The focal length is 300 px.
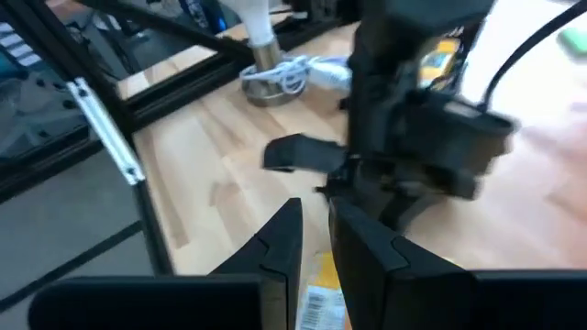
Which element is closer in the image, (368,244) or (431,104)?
(368,244)

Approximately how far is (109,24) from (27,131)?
3.217 feet

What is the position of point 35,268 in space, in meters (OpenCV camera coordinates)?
(-1.120, 0.456, 1.308)

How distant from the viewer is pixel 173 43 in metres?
2.133

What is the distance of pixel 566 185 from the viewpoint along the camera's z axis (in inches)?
10.52

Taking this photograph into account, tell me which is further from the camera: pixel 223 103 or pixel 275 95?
pixel 223 103

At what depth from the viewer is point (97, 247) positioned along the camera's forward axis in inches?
51.43

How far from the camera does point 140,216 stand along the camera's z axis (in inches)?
13.82

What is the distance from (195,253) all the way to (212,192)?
0.248 ft

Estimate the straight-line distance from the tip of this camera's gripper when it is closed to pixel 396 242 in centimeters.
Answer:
3.9

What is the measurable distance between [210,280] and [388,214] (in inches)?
8.62

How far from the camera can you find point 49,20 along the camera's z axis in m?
0.339

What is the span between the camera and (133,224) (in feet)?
4.403

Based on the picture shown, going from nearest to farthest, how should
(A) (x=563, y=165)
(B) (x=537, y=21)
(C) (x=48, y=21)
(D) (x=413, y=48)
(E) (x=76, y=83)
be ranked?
1. (D) (x=413, y=48)
2. (A) (x=563, y=165)
3. (C) (x=48, y=21)
4. (E) (x=76, y=83)
5. (B) (x=537, y=21)

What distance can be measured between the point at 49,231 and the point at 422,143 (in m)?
1.788

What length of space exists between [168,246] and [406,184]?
246 mm

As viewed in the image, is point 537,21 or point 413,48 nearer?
point 413,48

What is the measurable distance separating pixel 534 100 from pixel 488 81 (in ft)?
0.180

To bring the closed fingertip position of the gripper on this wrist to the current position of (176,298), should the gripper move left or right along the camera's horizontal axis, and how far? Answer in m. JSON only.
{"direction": "left", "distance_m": 0.025}

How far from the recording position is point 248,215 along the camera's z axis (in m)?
0.320

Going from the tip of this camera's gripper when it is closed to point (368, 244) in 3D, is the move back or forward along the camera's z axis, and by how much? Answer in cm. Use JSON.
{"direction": "back", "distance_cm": 3.5}

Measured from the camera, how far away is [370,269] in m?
0.073

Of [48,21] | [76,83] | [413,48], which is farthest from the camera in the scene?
[76,83]

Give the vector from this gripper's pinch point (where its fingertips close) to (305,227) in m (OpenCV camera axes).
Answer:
(0.004, 0.044, 0.188)

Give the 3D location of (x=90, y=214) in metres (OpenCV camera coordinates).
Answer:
(-0.970, 0.241, 1.443)

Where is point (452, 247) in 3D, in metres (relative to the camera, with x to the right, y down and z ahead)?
(0.138, 0.071, 0.256)

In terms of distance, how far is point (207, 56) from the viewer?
55.5cm
